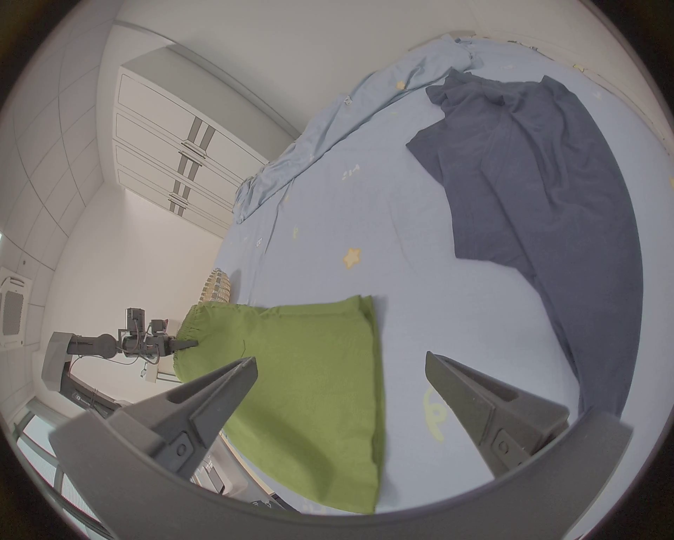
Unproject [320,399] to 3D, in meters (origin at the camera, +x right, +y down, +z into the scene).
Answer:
(-0.021, 0.173, 0.213)

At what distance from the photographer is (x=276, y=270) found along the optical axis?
44.5cm

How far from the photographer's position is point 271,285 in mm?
430

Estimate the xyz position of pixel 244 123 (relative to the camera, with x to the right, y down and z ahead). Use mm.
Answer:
(-697, -1119, 1060)

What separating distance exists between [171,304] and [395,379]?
11.694 ft

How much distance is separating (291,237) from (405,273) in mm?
330

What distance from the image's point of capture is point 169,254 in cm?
218.6

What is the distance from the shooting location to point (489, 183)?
166 mm

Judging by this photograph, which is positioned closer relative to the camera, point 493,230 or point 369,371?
point 493,230

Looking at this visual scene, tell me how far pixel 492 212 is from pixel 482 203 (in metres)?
0.018

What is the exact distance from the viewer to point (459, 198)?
0.192m

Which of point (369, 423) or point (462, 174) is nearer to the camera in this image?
point (369, 423)

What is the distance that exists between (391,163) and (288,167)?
52.1cm

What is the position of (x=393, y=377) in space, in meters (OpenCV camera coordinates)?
(0.062, 0.115, 0.175)

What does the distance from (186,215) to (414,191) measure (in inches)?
101.80

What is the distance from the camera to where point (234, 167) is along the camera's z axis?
1.245 m

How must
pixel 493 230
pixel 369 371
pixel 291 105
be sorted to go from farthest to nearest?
pixel 291 105 > pixel 369 371 > pixel 493 230

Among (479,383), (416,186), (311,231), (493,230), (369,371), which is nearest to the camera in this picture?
(479,383)

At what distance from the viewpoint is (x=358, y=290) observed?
25.4cm

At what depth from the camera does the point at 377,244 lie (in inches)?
10.38

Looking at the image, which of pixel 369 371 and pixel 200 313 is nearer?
pixel 369 371

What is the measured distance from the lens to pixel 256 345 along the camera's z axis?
0.332 meters

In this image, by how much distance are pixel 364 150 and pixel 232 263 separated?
2.367ft
